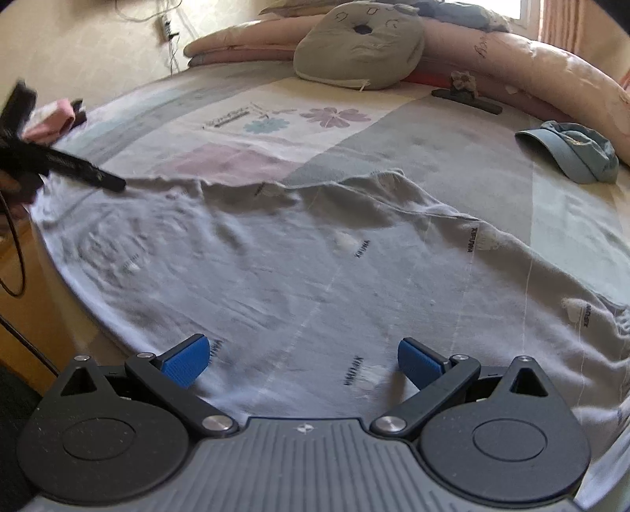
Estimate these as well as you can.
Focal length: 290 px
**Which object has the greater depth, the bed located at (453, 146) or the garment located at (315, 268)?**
bed

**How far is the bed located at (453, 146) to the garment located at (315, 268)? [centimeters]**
28.7

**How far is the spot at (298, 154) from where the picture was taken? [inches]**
12.7

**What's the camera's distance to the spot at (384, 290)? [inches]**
7.2

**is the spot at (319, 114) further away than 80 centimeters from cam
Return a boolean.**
false

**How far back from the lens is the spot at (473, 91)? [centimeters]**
47.4

